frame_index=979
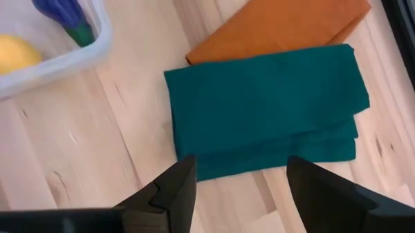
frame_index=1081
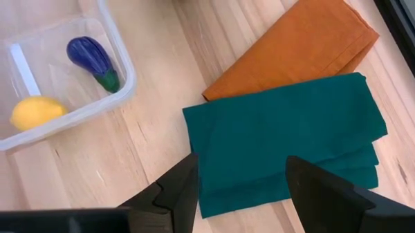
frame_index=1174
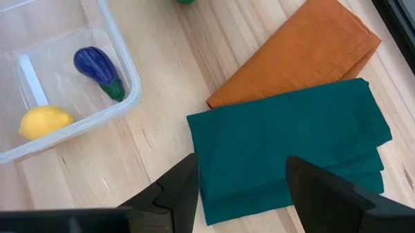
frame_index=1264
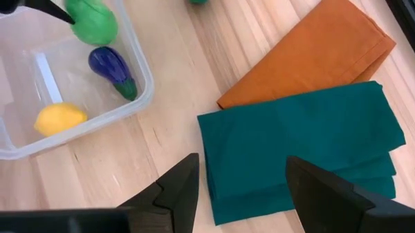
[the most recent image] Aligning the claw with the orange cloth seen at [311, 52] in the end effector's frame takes 11.2 cm to the right and 4.3 cm up.
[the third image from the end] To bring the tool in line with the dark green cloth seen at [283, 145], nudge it right.
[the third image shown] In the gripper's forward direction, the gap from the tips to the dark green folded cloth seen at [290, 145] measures 15.1 cm.
